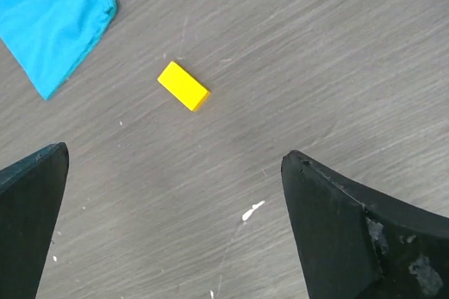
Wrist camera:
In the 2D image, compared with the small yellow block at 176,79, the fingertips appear lower.
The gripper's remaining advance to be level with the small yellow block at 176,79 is 181 mm.
